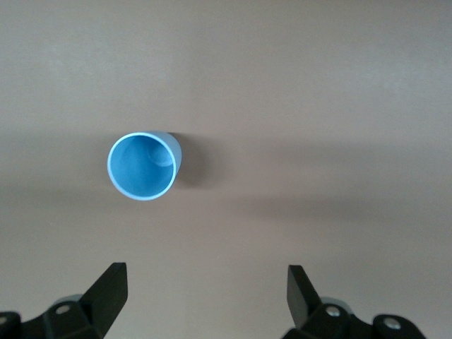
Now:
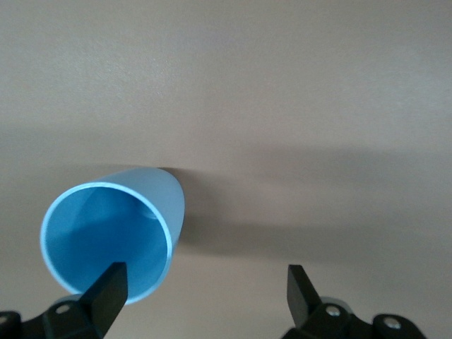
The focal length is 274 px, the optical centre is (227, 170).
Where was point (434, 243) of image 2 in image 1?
[343, 176]
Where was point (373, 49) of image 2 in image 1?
[294, 53]
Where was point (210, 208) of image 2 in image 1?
[198, 158]
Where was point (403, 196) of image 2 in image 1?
[321, 146]
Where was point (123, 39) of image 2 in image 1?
[138, 52]
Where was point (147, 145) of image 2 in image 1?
[156, 118]
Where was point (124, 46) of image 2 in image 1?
[139, 56]
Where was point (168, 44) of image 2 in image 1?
[167, 54]
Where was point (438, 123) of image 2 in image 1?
[338, 98]
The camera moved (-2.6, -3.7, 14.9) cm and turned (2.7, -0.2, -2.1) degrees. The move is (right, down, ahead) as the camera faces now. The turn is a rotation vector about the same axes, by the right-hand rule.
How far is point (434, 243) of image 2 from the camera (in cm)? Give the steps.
In image 1: (343, 176)
Lens distortion: small
Without the rotation = (343, 176) rotated by (-2.7, 0.2, 2.1) degrees = (344, 193)
Shift in x = 344 - 434 = -90 px
Pixels from centre = 344 - 227 = 117 px
Depth = (focal length * move right - pixels from centre * move ahead) / shift = (274 * (-2.6) - 117 * 14.9) / (-90) = (-712.4 - 1743.3) / (-90) = -2455.7 / (-90) = 27.3 cm
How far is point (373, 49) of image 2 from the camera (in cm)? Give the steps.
In image 1: (294, 53)
Lens distortion: small
Without the rotation = (294, 53) rotated by (-2.7, 0.2, 2.1) degrees = (298, 70)
Shift in x = 298 - 373 = -75 px
Pixels from centre = 298 - 227 = 71 px
Depth = (focal length * move right - pixels from centre * move ahead) / shift = (274 * (-2.6) - 71 * 14.9) / (-75) = (-712.4 - 1057.9) / (-75) = -1770.3 / (-75) = 23.6 cm
